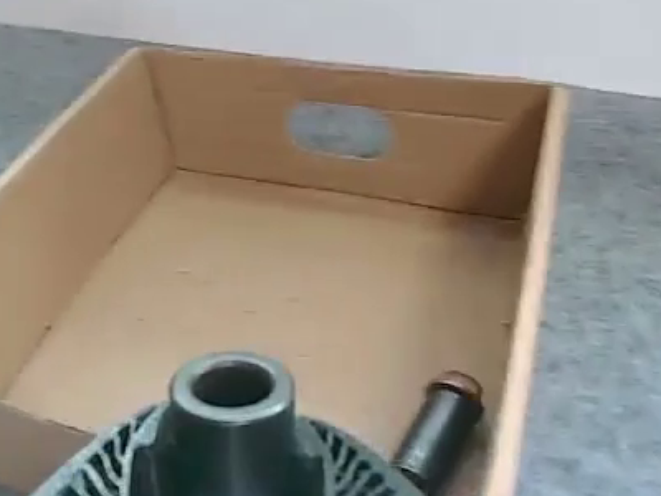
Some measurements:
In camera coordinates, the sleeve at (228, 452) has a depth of 0.105 m.
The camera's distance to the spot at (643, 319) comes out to 0.294 m.
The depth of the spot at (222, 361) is 0.115 m.
